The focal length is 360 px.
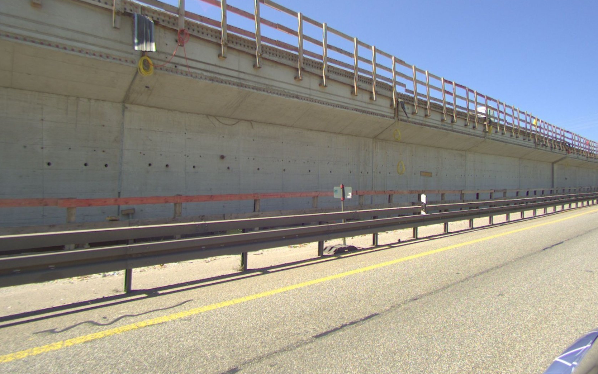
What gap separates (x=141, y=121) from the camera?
8723mm

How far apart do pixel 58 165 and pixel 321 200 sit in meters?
8.37

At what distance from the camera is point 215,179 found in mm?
10205

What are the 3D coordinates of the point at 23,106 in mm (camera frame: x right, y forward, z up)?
(-5721, 7091, 1605)

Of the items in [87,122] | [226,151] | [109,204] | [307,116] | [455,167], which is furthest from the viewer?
[455,167]

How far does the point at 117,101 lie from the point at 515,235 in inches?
457

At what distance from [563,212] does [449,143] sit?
6.96 metres

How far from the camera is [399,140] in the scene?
1684cm

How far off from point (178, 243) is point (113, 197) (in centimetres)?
208

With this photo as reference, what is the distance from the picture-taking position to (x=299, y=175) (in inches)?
491

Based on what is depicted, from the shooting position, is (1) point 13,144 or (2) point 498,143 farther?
(2) point 498,143

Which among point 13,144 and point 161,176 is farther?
point 161,176

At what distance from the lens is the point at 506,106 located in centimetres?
2289

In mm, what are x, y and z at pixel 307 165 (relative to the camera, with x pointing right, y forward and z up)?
(292, 12755, 729)

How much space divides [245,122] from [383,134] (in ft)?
23.0

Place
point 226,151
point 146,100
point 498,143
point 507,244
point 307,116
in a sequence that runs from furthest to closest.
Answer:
point 498,143 → point 307,116 → point 226,151 → point 507,244 → point 146,100

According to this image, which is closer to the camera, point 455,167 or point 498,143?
point 455,167

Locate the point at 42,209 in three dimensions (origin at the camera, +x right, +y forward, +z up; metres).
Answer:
(-5.47, 7.32, -0.46)

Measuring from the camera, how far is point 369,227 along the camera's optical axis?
27.4 ft

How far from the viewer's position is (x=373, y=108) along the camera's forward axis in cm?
1354

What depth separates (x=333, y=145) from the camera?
539 inches

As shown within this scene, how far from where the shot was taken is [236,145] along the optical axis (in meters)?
10.7

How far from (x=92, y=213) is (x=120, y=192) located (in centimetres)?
77
